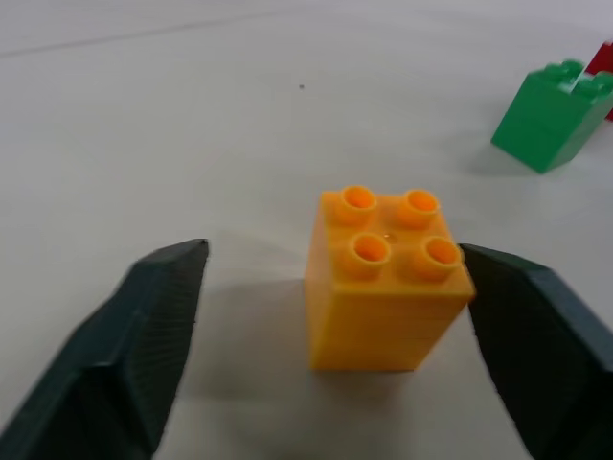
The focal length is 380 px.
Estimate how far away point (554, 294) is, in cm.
6.8
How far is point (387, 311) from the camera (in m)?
0.080
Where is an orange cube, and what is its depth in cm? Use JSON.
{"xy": [388, 281], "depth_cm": 7.7}
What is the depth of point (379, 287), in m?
0.076
